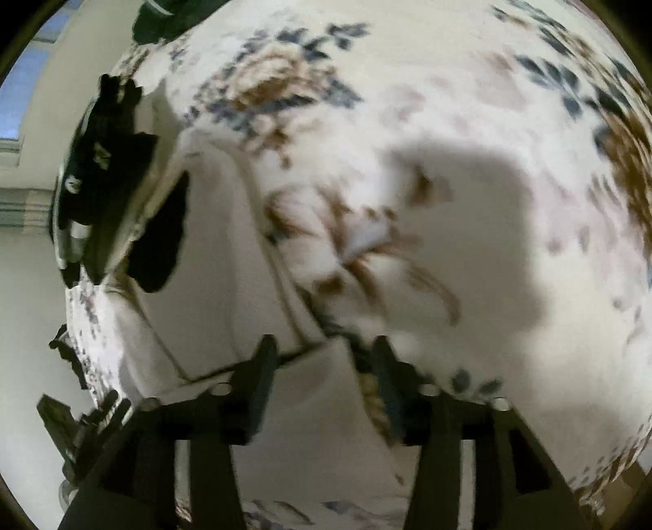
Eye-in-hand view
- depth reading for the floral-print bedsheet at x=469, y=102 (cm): 13.3
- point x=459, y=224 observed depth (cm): 14.4
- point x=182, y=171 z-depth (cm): 25.9
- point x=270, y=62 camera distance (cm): 20.9
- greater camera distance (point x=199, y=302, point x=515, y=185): point x=199, y=302
